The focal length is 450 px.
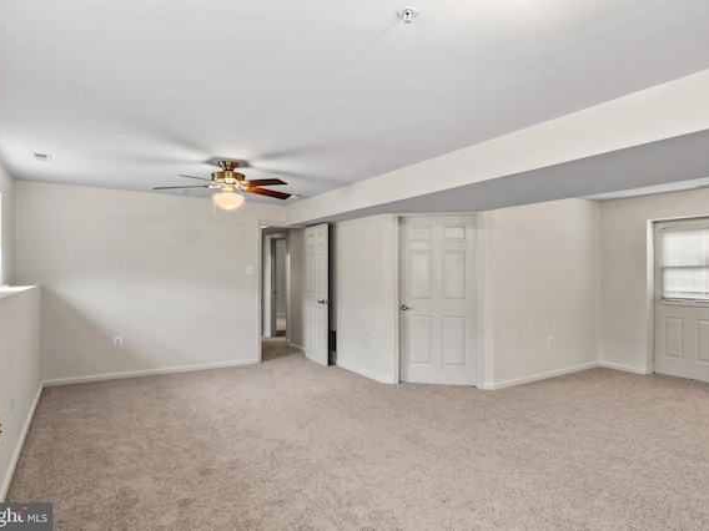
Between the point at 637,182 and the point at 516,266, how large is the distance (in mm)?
1979

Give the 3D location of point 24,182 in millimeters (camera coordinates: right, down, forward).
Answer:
(-3631, -914, 5090)

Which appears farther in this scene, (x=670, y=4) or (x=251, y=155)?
(x=251, y=155)

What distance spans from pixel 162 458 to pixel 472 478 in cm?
215

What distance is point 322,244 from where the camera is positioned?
632 centimetres

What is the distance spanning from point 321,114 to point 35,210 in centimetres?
411

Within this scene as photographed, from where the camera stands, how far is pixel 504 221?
5165 mm

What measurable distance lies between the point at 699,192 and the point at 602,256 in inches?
54.1

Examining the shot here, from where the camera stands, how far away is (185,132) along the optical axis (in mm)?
3191

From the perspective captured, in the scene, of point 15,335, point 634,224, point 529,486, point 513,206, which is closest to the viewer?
point 529,486

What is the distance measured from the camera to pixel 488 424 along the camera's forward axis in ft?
12.8

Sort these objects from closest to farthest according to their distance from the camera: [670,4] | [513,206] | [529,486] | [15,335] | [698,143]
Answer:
[670,4] < [698,143] < [529,486] < [15,335] < [513,206]

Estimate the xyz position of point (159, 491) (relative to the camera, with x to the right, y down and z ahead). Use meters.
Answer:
(-1.18, 1.37, 2.78)

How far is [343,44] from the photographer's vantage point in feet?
6.38

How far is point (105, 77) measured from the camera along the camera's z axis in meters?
2.31

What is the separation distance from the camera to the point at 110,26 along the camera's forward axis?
1826 millimetres

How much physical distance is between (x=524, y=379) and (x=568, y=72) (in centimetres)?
397

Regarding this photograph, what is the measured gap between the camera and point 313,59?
2089 millimetres

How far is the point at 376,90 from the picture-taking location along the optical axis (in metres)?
2.43

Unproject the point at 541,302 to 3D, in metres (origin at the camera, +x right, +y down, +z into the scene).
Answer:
(2.30, 0.45, 5.52)

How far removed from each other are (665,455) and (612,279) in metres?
3.38

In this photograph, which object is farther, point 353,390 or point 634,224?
point 634,224

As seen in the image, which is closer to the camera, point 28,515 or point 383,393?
point 28,515
